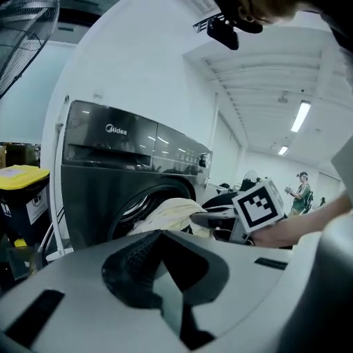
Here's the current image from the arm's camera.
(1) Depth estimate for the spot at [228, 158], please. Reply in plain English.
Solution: Roughly 3.67 m.
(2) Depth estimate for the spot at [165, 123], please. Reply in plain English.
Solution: Roughly 1.17 m.
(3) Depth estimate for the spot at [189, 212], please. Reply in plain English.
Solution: Roughly 0.26 m.
